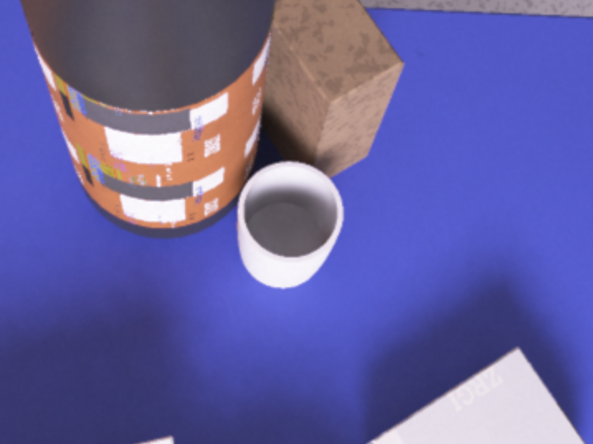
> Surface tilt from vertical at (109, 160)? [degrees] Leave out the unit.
0
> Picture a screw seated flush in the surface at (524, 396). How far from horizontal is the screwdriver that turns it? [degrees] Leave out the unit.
90
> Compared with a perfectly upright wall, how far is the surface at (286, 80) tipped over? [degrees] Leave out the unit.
0
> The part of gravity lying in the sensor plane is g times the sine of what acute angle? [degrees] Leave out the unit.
17
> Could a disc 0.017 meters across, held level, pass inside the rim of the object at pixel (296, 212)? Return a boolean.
true
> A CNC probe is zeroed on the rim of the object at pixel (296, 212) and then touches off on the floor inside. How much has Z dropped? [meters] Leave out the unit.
0.037
